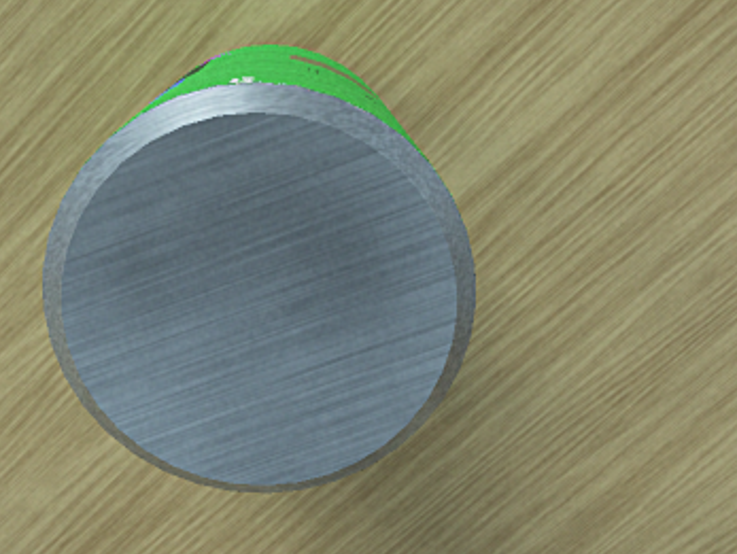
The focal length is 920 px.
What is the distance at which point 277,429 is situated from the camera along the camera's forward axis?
160mm

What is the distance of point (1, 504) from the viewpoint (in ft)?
0.921

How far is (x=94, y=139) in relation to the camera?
25.0cm

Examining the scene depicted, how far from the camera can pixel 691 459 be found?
0.295 m

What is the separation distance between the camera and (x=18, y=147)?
9.82 inches

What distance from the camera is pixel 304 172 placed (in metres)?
0.147
